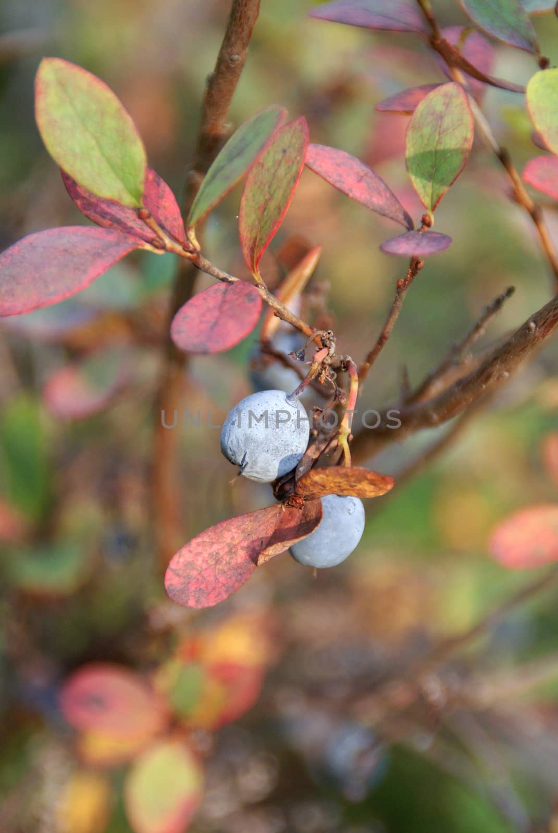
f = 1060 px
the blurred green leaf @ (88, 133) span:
1.6 centimetres
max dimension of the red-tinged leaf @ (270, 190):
1.5 centimetres
